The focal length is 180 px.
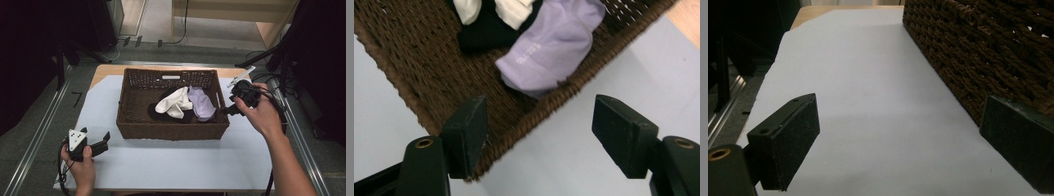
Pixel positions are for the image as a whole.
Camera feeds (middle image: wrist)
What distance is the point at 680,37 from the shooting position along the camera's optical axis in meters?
0.26

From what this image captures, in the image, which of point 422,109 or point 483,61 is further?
point 483,61

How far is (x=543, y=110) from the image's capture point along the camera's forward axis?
0.403ft

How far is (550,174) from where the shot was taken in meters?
0.23

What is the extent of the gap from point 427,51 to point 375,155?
156 millimetres

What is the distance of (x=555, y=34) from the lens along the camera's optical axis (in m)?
0.24

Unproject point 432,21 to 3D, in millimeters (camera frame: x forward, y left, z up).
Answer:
(256, 137, 111)

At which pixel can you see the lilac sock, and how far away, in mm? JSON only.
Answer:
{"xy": [550, 50], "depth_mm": 230}

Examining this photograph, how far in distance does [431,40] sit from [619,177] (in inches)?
12.68

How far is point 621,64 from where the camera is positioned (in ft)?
0.84

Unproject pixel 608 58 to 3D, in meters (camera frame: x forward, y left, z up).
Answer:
(0.145, -0.067, 0.032)

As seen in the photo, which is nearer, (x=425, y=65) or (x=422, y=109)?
(x=422, y=109)

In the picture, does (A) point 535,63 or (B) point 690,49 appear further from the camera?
(B) point 690,49

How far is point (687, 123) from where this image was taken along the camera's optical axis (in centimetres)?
24.4

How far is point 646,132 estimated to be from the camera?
6.6 centimetres

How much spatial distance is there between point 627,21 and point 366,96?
0.38m

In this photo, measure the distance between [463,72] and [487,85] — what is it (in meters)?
0.04

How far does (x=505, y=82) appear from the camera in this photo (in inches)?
8.79
